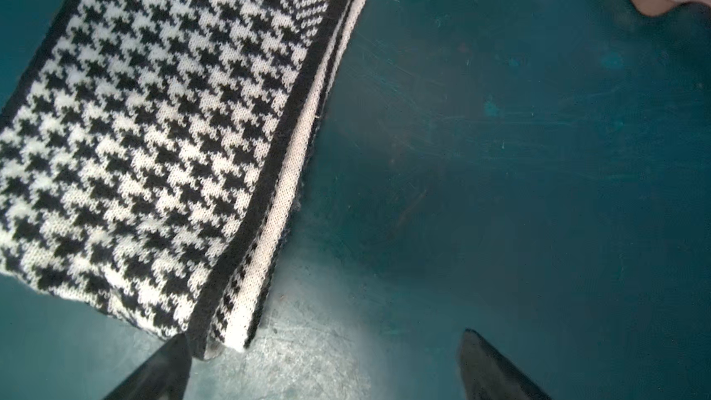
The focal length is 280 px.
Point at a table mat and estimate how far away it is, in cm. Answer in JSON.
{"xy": [169, 142], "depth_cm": 22.0}
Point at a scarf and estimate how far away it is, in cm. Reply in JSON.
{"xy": [143, 132], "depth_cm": 22.0}
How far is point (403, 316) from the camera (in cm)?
22.2
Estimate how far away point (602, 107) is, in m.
0.25
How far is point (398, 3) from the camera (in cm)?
26.4
